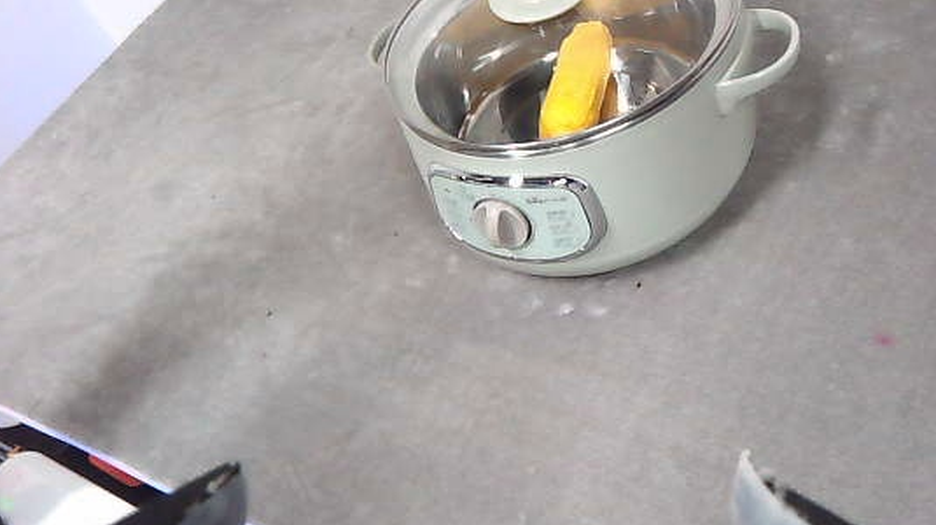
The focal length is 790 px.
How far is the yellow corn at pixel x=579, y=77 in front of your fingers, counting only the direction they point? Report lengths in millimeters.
417 mm

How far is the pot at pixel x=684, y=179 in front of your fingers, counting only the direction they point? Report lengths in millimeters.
382 mm

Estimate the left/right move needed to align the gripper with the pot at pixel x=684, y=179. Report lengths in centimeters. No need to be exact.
Right: 11 cm

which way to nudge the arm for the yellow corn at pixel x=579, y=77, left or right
Right

